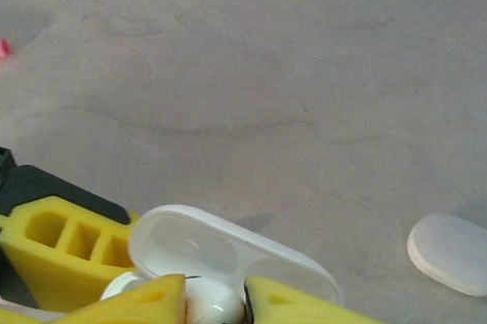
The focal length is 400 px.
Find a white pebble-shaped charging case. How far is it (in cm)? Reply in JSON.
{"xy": [467, 257], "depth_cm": 24.8}
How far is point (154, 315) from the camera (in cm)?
7.1
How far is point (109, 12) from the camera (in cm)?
48.1
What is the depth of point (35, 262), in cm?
11.5
